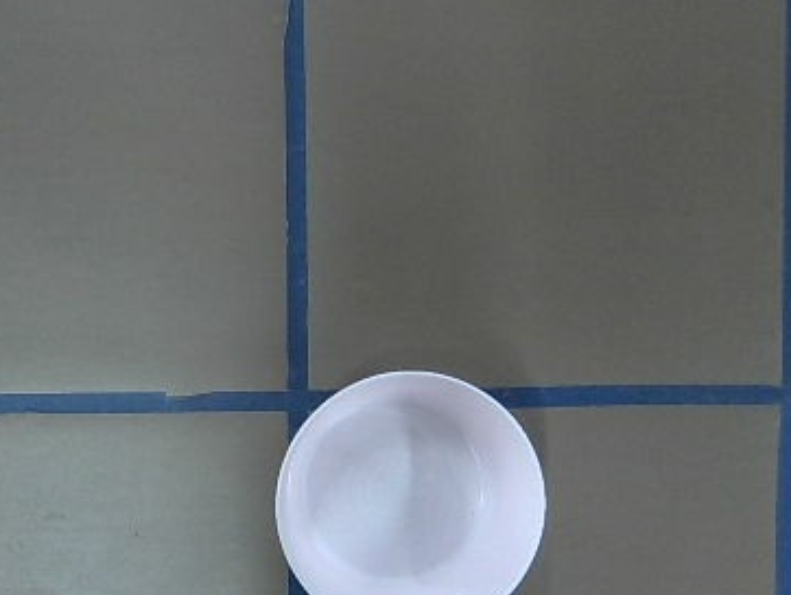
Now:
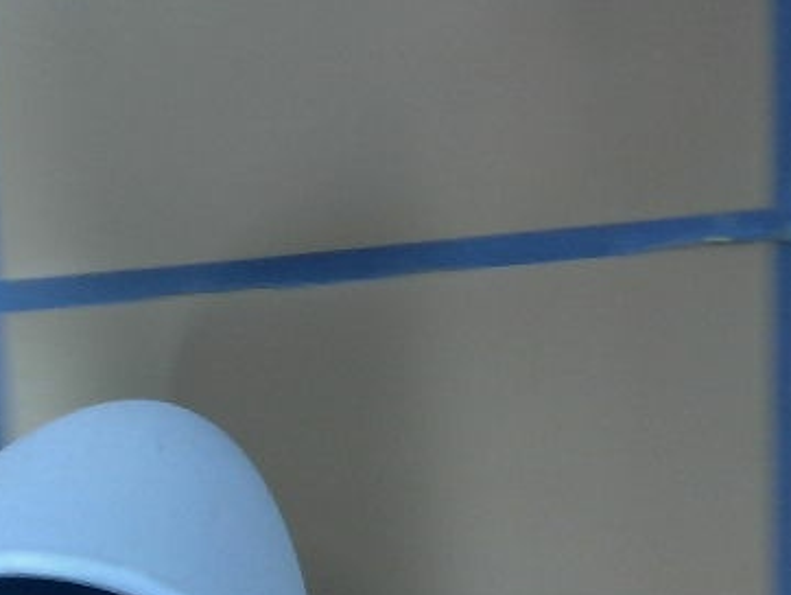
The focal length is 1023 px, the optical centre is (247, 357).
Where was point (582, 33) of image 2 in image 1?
out of view
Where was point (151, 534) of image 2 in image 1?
out of view
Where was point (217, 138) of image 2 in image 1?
out of view
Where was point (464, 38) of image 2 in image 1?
out of view
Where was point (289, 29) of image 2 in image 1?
out of view
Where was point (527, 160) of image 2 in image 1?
out of view
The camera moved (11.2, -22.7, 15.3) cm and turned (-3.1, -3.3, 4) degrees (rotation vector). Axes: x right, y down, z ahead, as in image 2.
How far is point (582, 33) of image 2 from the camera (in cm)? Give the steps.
Match in image 1: out of view, so can't triangulate
Estimated depth ≈ 30.5 cm
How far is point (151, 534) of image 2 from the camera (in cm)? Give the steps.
Match in image 1: out of view, so can't triangulate
Estimated depth ≈ 15.1 cm
